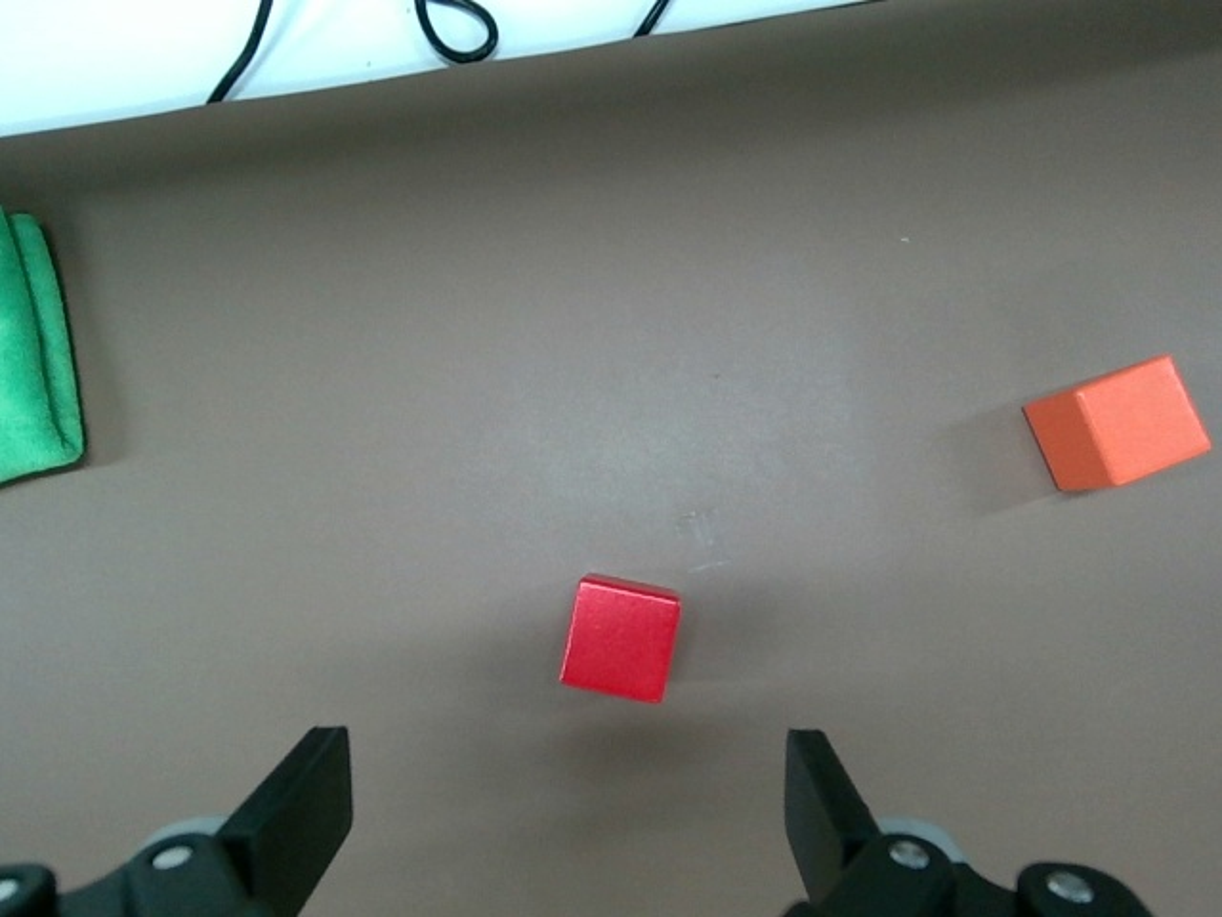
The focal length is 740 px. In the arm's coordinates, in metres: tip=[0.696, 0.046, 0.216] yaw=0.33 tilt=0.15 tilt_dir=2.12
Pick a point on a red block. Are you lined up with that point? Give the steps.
Red block: pixel (625, 621)
Spot straight below the gripper: (608, 625)
Gap right in the image ≈ 0.008 m
Gap up in the image ≈ 0.002 m
Image right, in the arm's axes = (cos(yaw), sin(yaw)) = (cos(0.33), sin(0.33)) = (0.946, 0.324)
Image up, in the arm's axes = (-sin(yaw), cos(yaw)) = (-0.324, 0.946)
Move = gap right × image right + gap up × image up = 0.008 × (0.946, 0.324) + 0.002 × (-0.324, 0.946) = (0.007, 0.004) m
Target = tip + move = (0.696, 0.046) + (0.007, 0.004) = (0.703, 0.050) m
Distance to move = √(0.007² + 0.004²) = 0.008 m
Lined up (within 0.02 m)? 0.008 < 0.02, so yes
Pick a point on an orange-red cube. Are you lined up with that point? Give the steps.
Orange-red cube: pixel (1127, 425)
Spot straight below the gripper: (608, 625)
Gap right in the image ≈ 0.244 m
Gap up in the image ≈ 0.089 m
Image right, in the arm's axes = (cos(yaw), sin(yaw)) = (cos(0.33), sin(0.33)) = (0.946, 0.324)
Image up, in the arm's axes = (-sin(yaw), cos(yaw)) = (-0.324, 0.946)
Move = gap right × image right + gap up × image up = 0.244 × (0.946, 0.324) + 0.089 × (-0.324, 0.946) = (0.202, 0.163) m
Target = tip + move = (0.696, 0.046) + (0.202, 0.163) = (0.898, 0.209) m
Distance to move = √(0.202² + 0.163²) = 0.260 m
Lined up (within 0.02 m)? 0.260 ≥ 0.02, so no
